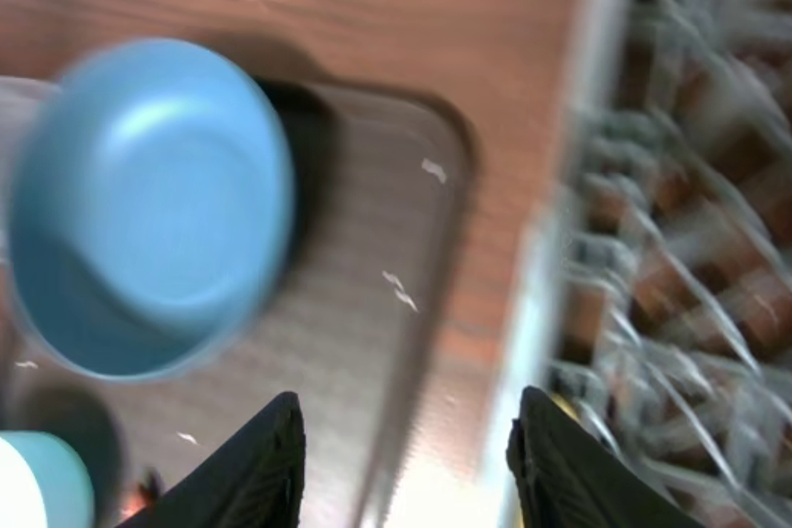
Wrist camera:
required lateral move for the light blue cup at [152, 205]	left
forward gap from the jaw tips along the gripper's axis to the light blue cup at [152, 205]	251 mm
